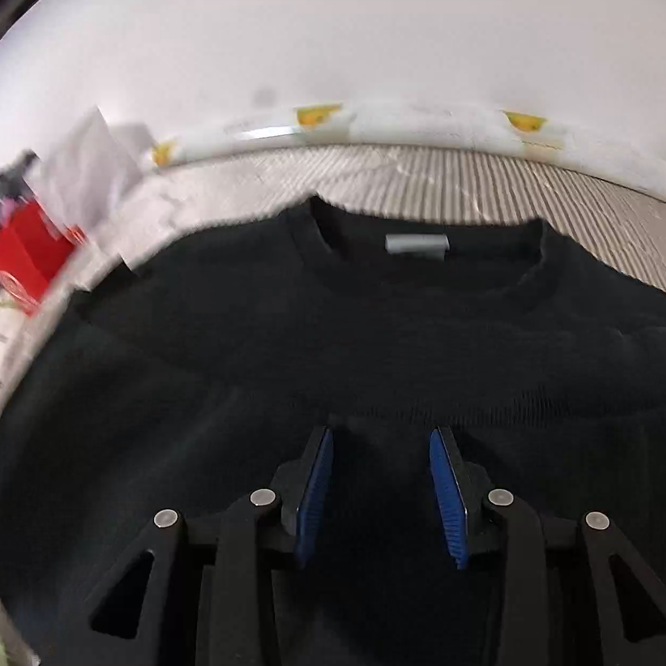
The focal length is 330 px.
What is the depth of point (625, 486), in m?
0.10
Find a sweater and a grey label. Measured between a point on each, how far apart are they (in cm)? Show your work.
Sweater: at (374, 336), depth ≈ 15.1 cm
Grey label: at (418, 243), depth ≈ 18.8 cm
Offset in the image plane ≈ 6.2 cm
Depth offset = 18.8 - 15.1 = 3.7 cm
Total distance = √(offset in the image plane² + depth offset²) = √(6.2² + 3.7²) = 7.2 cm
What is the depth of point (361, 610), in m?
0.08
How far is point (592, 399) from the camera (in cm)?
12.2
